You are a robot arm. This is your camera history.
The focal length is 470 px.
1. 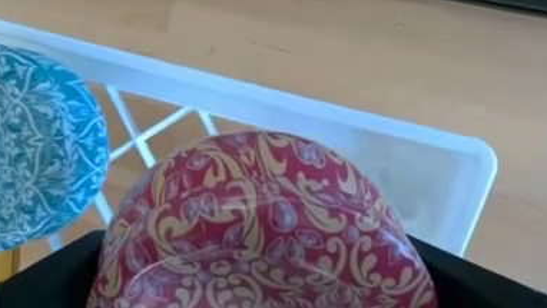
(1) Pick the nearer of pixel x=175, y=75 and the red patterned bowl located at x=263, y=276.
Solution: the red patterned bowl located at x=263, y=276
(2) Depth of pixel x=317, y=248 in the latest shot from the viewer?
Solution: 81 mm
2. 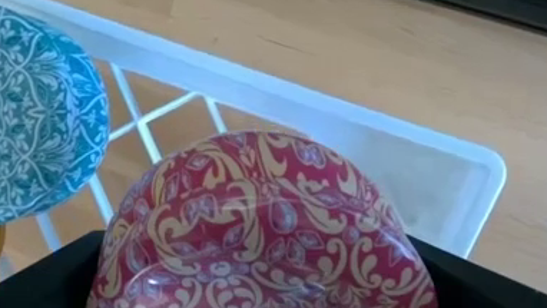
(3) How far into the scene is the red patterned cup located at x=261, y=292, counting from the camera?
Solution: 82 mm
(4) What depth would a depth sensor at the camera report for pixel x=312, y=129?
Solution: 149 mm
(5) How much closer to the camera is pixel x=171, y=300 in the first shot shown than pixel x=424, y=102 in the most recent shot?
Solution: 210 mm
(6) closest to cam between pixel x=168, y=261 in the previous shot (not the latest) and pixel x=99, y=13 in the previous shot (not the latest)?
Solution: pixel x=168, y=261 in the previous shot (not the latest)
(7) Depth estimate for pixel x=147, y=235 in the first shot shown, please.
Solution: 77 mm
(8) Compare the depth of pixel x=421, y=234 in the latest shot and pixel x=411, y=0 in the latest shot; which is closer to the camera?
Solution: pixel x=421, y=234 in the latest shot
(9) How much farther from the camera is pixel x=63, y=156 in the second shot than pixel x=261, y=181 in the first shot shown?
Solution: 34 mm
